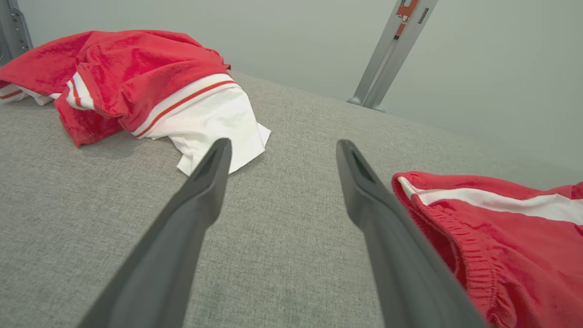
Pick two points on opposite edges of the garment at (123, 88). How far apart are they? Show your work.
Actual span ≈ 25.4 cm
Opposite edges: (14, 59), (256, 123)
Span in pixels = √((256 - 14)² + (123 - 59)²) = 250 px
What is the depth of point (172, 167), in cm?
22.9
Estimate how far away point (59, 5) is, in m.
0.694
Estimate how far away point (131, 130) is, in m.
0.230
